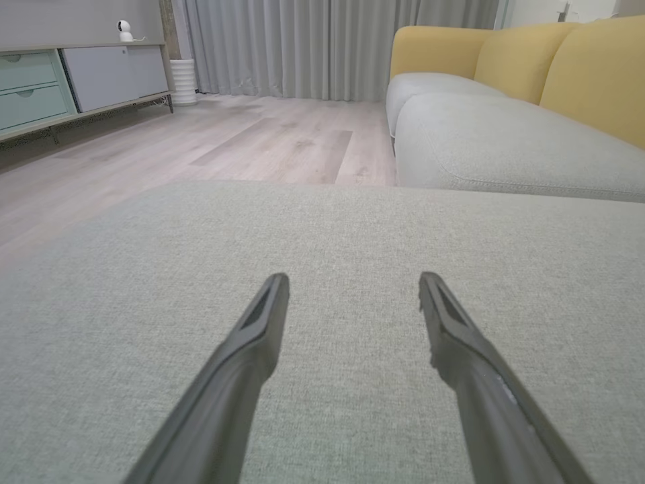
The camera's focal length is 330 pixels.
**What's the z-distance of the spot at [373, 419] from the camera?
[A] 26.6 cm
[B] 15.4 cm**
B

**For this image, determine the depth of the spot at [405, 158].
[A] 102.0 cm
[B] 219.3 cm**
A

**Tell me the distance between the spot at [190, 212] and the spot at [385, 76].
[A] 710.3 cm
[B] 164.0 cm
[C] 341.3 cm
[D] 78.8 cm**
C

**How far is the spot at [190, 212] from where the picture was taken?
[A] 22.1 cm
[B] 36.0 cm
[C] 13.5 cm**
B

